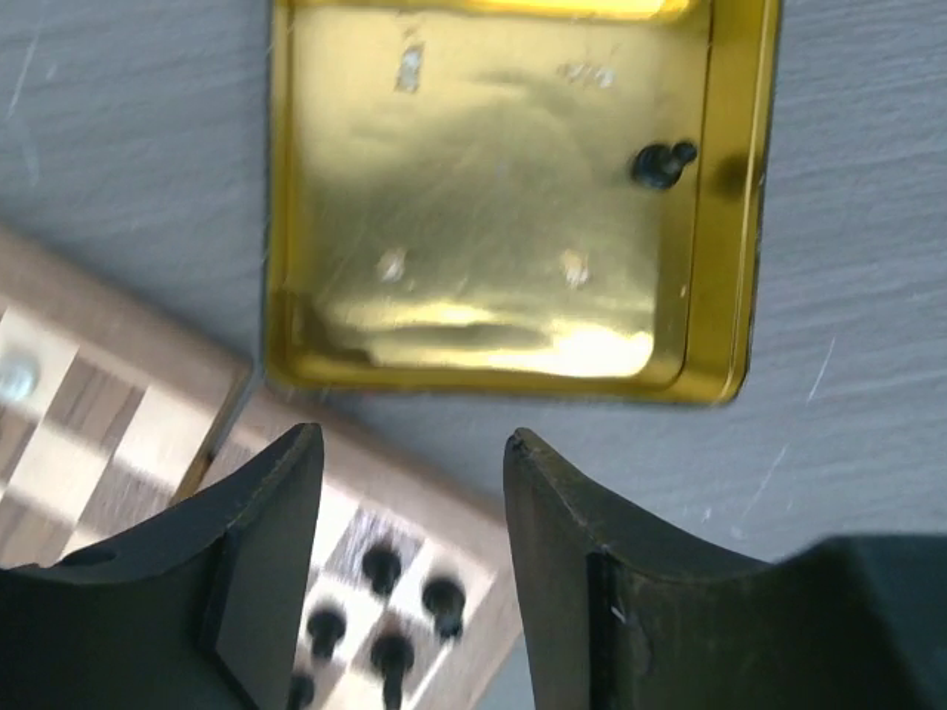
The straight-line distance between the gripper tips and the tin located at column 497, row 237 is 0.140 m.
